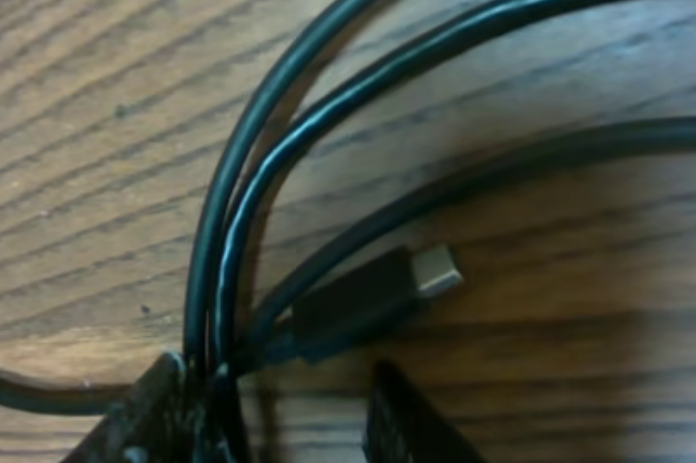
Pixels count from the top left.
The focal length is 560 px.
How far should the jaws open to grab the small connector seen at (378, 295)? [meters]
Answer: The real-world width of the small connector seen at (378, 295) is close to 0.011 m.
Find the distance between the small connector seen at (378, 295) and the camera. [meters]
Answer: From the lens, the small connector seen at (378, 295) is about 0.091 m away.
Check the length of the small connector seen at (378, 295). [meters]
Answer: Based on the photo, the length of the small connector seen at (378, 295) is estimated at 0.031 m.
